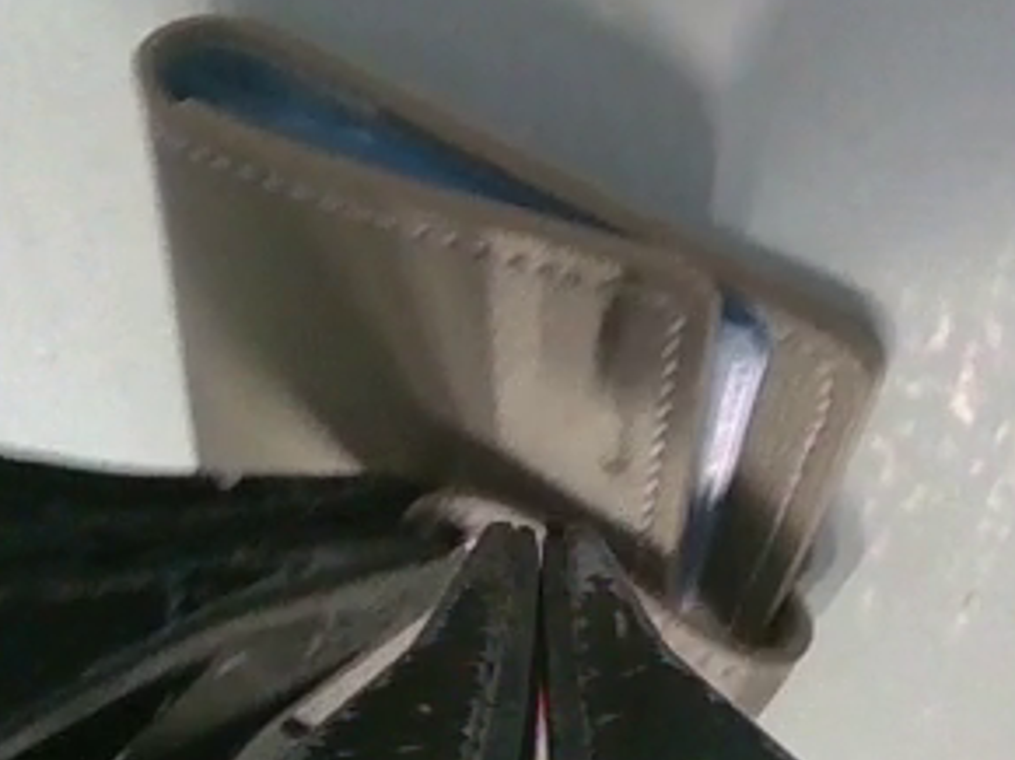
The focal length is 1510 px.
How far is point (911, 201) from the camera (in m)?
0.131
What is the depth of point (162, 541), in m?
0.139
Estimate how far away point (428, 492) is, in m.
0.170
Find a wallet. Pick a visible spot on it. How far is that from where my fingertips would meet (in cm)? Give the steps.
Where the fingertips would meet: at (542, 552), depth ≈ 14.9 cm
Wallet: at (456, 327), depth ≈ 15.4 cm
Forward = object depth - fingertip depth = 15.4 - 14.9 = 0.5 cm
Right of the fingertips ≈ -0.9 cm
Down from the fingertips ≈ -2.2 cm
Straight-line distance = sqrt(forward^2 + right^2 + down^2) = sqrt(0.5^2 + (-0.9)^2 + (-2.2)^2) = 2.4 cm
